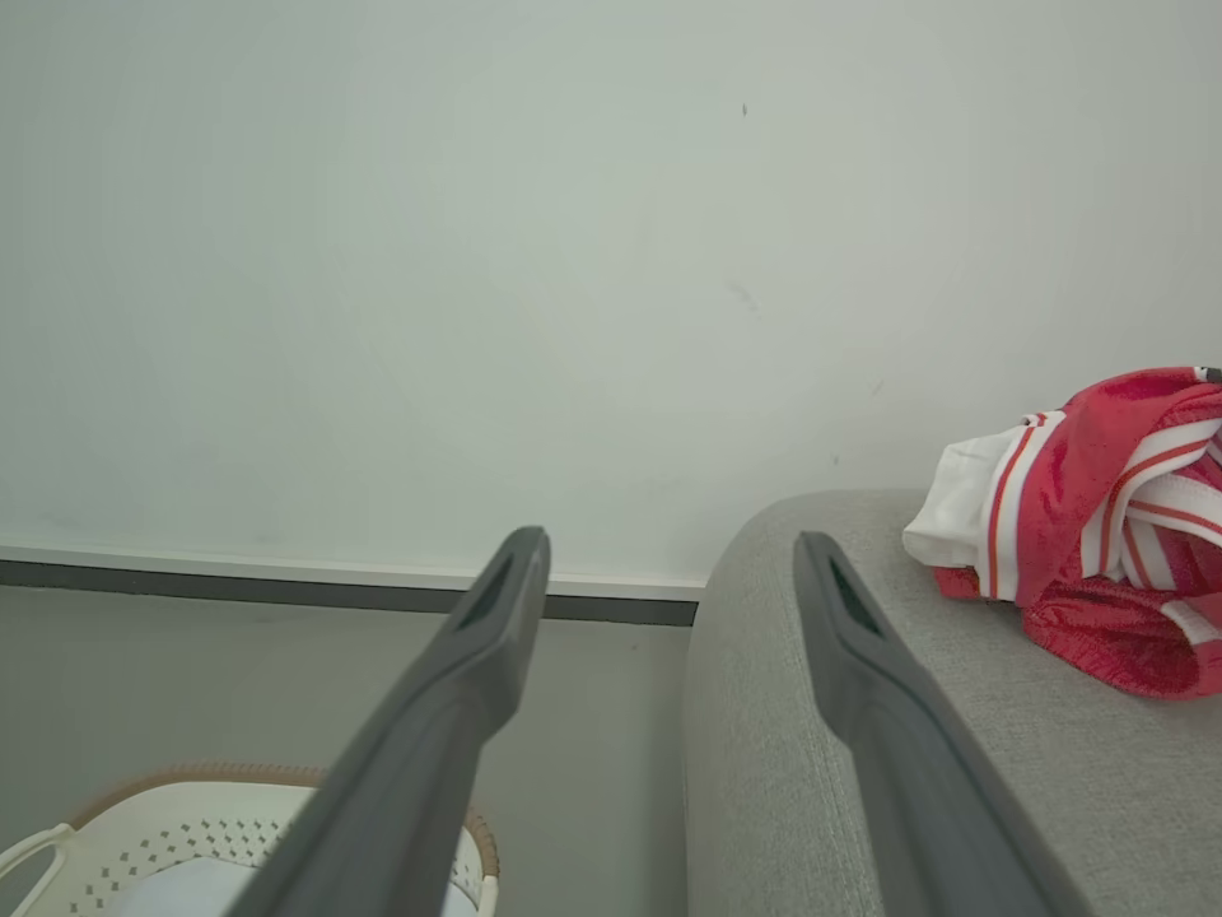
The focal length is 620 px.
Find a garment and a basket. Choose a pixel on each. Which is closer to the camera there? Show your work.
Garment: pixel (1157, 513), depth ≈ 24.4 cm
Basket: pixel (201, 810), depth ≈ 44.5 cm
Comparison: 24.4 < 44.5
Closer to the camera: garment
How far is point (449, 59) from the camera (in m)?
0.53
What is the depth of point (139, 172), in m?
0.57
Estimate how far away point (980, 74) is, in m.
0.54
